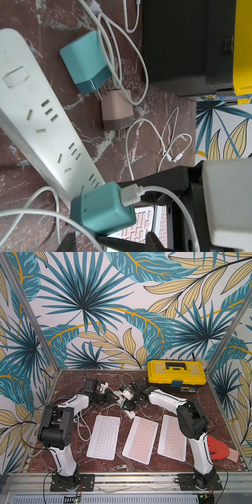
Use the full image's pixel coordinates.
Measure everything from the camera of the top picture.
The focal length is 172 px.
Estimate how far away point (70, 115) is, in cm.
18.2
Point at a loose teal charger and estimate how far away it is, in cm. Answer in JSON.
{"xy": [85, 61], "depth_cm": 16.1}
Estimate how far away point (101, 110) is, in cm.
21.6
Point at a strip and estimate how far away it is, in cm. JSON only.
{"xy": [13, 96], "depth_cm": 11.3}
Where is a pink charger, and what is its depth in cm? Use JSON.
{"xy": [117, 112], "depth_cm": 20.6}
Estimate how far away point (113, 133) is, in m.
0.245
